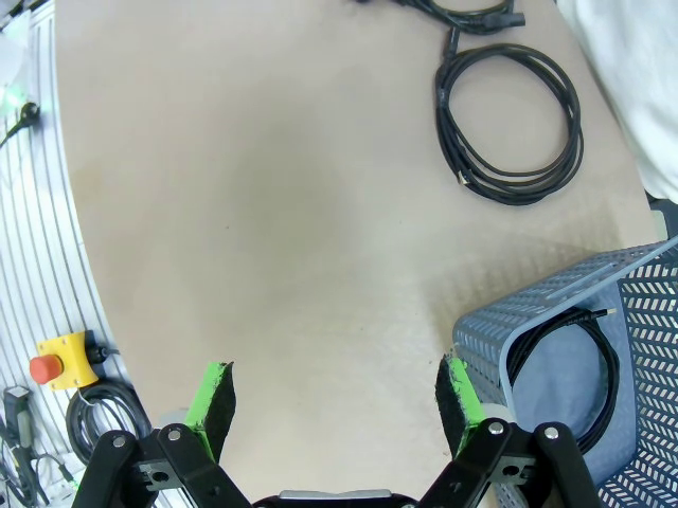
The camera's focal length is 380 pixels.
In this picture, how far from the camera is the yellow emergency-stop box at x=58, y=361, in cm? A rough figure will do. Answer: 40 cm
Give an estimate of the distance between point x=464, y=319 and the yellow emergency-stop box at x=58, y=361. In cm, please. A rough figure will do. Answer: 50 cm
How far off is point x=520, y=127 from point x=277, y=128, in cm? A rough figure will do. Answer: 24 cm
